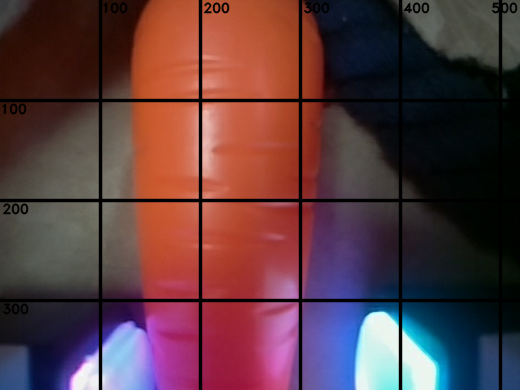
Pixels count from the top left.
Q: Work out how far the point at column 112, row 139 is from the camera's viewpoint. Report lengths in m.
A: approximately 0.064 m
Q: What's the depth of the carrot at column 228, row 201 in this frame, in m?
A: approximately 0.048 m
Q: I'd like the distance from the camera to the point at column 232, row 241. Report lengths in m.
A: approximately 0.048 m
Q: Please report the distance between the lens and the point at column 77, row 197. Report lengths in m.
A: approximately 0.063 m
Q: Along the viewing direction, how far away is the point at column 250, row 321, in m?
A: approximately 0.051 m
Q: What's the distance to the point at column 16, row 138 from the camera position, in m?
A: approximately 0.059 m
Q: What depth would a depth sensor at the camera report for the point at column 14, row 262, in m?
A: approximately 0.060 m
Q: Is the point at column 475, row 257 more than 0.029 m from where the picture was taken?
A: yes
